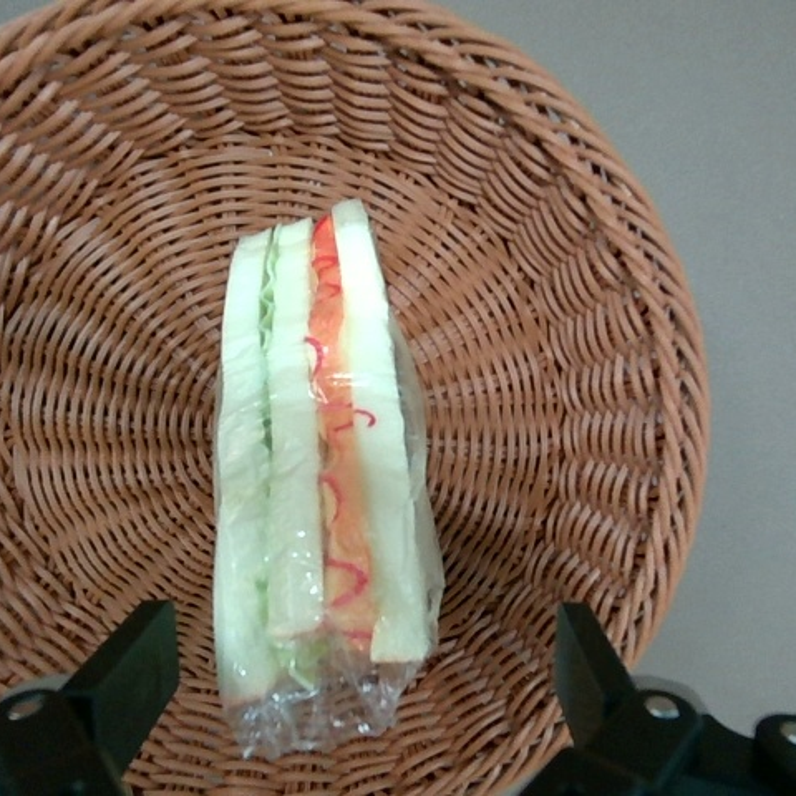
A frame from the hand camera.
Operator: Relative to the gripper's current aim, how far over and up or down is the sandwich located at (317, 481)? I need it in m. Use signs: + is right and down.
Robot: -0.012, -0.036
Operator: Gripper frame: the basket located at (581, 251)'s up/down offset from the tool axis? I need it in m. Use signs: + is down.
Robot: -0.094
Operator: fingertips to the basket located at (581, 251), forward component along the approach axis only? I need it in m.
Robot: 0.066
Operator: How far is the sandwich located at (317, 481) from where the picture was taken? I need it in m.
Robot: 0.152
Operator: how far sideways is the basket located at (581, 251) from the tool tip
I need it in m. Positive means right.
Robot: 0.066
